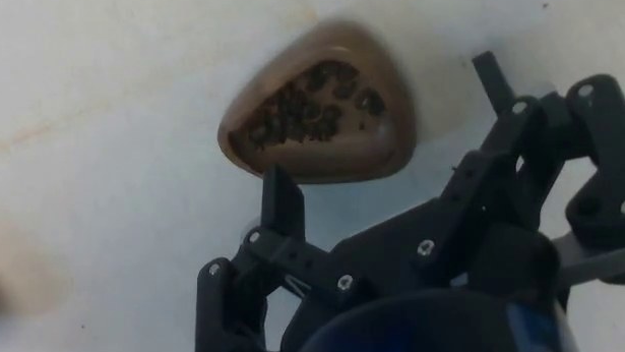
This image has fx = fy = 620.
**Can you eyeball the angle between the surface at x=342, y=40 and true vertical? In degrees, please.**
around 6 deg

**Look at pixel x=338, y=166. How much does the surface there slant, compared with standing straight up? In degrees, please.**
around 27 deg

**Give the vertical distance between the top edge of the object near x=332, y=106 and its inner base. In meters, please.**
around 0.019 metres

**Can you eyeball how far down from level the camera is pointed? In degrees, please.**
around 50 deg

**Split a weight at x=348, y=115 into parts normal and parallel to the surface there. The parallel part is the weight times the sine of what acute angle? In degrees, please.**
around 3 deg

